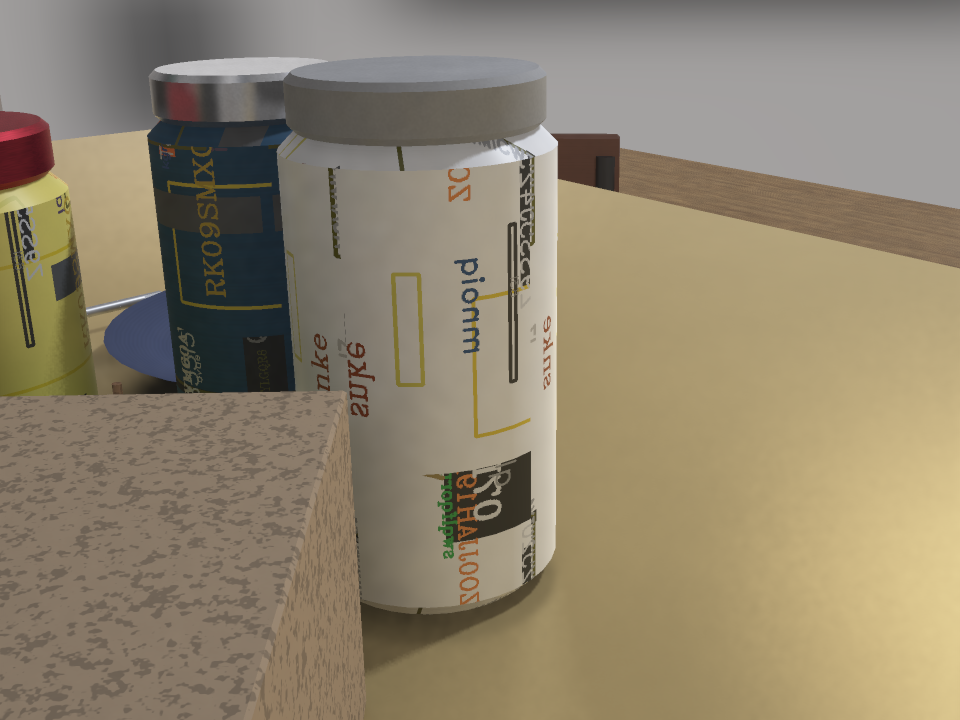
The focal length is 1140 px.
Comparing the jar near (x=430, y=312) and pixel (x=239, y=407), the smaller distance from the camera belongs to pixel (x=239, y=407).
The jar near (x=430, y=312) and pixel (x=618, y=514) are 12.4 cm apart.
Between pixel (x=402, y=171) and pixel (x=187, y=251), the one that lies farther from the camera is pixel (x=187, y=251).
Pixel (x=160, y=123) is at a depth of 35.3 cm.
